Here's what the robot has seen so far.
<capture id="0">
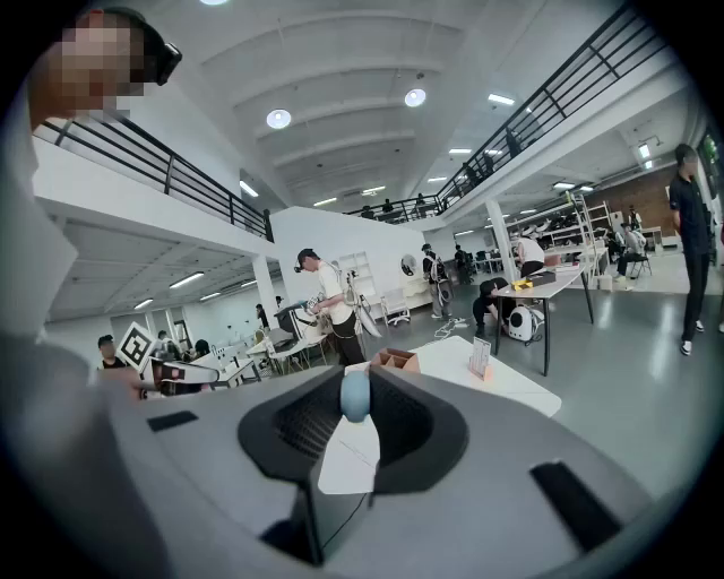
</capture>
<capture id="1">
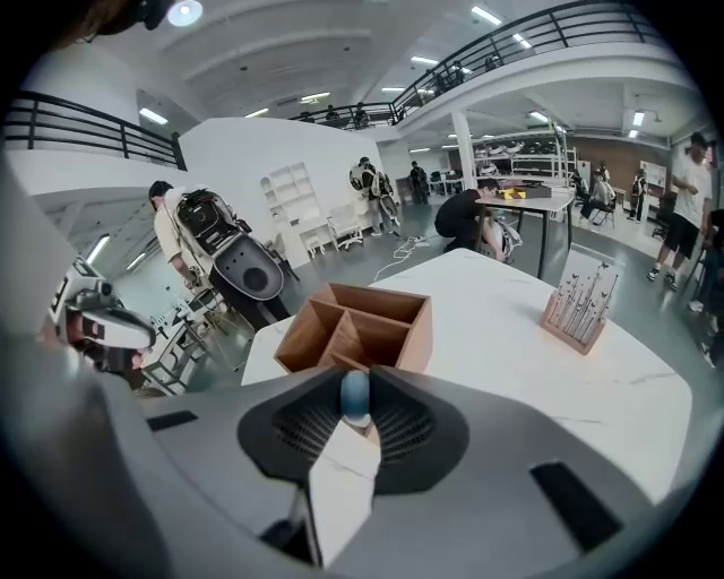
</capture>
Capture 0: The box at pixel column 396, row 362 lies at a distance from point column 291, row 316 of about 9.5 ft.
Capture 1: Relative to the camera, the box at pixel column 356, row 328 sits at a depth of 0.8 ft.
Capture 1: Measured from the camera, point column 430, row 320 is 0.7 ft away.
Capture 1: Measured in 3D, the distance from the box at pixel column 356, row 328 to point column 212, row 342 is 9.7 ft.
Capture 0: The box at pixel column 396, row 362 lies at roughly 2.3 ft from the camera.
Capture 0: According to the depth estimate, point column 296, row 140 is 14.1 ft from the camera.
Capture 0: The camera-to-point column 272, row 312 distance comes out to 11.5 ft.
